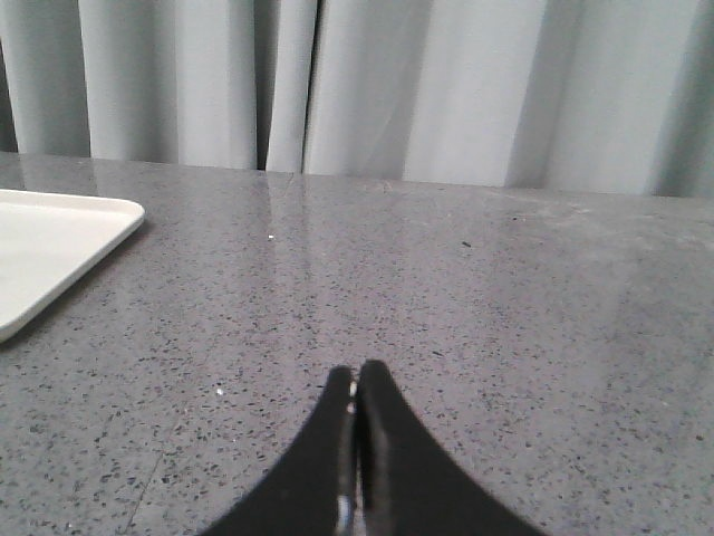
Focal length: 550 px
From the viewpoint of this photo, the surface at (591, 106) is 0.634 m away.
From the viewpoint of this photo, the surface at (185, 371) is 0.275 m away.
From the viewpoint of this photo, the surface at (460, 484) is 0.070 m away.
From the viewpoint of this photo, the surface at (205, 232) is 0.446 m away.
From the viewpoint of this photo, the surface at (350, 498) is 0.070 m away.
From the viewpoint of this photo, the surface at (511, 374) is 0.291 m away.
